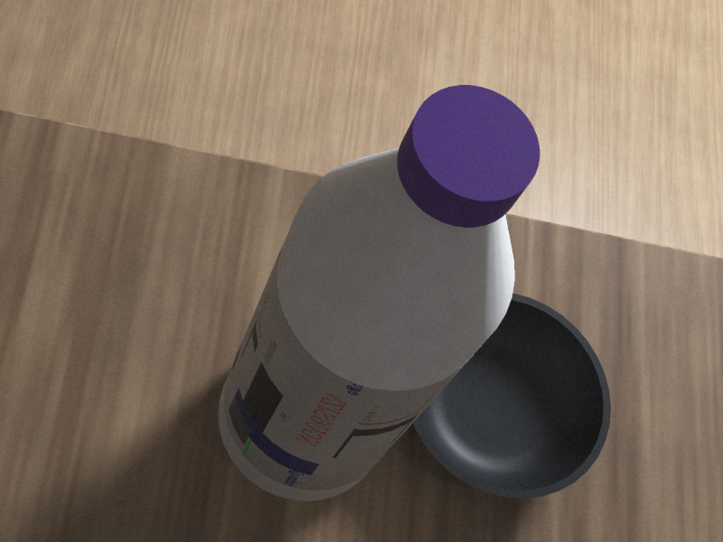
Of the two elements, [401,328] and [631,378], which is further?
[631,378]

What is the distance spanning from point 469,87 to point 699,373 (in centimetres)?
25.7

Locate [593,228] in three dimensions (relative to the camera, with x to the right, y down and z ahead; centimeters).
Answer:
(26.8, -5.0, 143.4)

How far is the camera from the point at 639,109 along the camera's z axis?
1.524 meters

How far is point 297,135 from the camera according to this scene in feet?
4.563

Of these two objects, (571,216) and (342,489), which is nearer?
(342,489)

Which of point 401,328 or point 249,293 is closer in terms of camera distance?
point 401,328

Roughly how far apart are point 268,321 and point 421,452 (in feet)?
0.417

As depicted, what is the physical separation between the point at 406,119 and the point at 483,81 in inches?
4.68

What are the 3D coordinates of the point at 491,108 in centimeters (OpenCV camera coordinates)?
(3.0, -3.7, 28.3)

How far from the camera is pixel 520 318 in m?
0.478

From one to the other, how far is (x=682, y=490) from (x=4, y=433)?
0.253 meters

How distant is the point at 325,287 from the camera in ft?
1.026

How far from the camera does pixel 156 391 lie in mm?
443

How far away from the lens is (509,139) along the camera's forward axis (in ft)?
0.919

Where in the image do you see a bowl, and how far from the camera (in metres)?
(522,407), 0.471 metres

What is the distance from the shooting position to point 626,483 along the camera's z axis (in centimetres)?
47.2

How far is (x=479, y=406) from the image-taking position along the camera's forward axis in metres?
0.466
